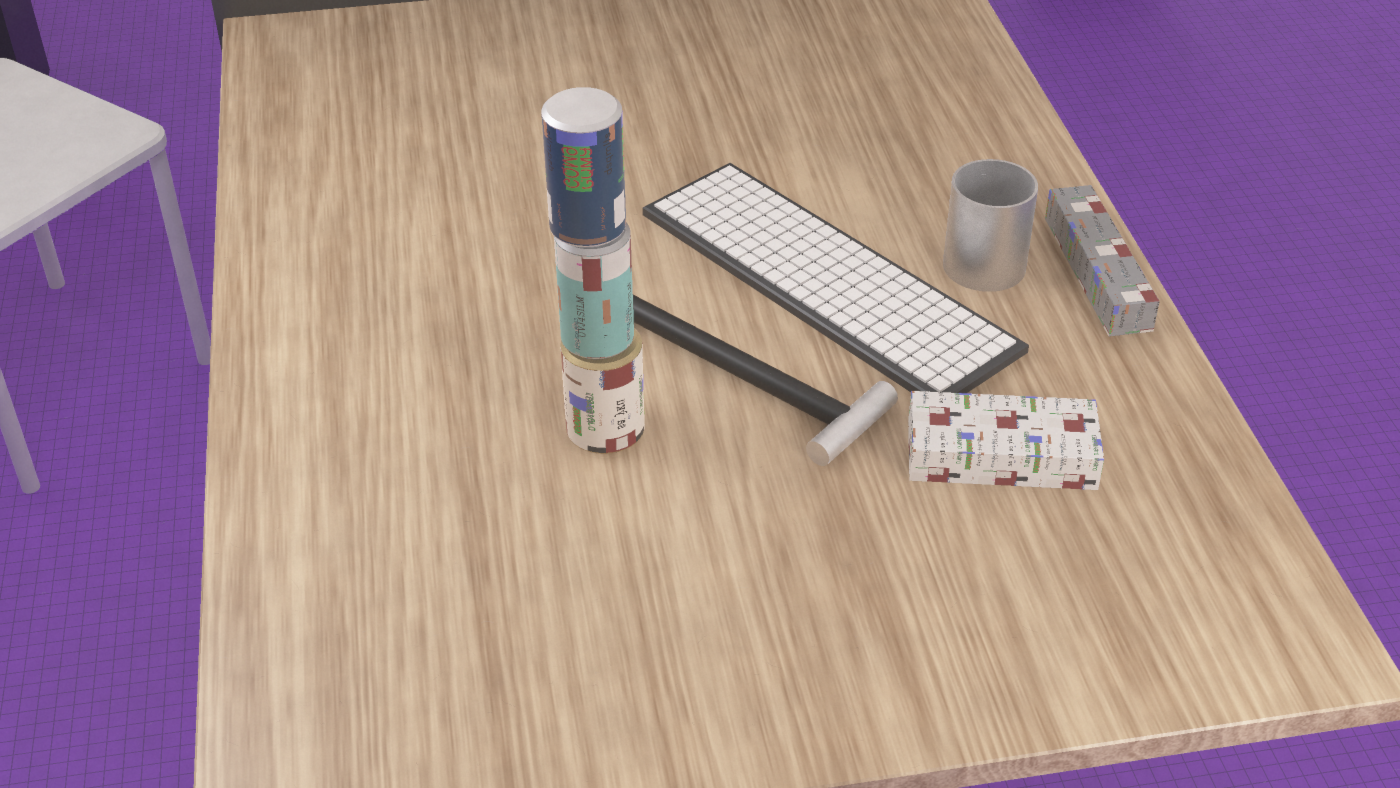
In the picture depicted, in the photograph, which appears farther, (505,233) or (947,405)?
(505,233)

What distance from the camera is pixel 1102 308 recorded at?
1804mm

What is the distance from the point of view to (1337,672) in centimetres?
146.9

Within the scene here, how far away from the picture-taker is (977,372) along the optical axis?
1.73 m

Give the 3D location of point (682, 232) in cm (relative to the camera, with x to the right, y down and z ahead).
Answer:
(-1.9, -17.2, 190.9)

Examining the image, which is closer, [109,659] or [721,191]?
[721,191]

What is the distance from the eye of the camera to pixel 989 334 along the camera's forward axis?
177.3cm

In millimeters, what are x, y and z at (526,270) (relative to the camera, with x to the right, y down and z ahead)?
(-182, -130, 1881)

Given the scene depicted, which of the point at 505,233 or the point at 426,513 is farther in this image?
the point at 505,233

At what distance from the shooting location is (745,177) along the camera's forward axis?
6.495 ft

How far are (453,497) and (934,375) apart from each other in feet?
1.56

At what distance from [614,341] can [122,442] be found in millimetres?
1601

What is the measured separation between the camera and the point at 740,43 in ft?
7.32

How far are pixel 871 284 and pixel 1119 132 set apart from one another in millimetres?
1951

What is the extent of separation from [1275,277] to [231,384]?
2140 millimetres

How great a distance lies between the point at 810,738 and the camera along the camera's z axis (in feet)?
4.66

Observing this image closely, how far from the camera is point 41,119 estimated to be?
9.227 feet
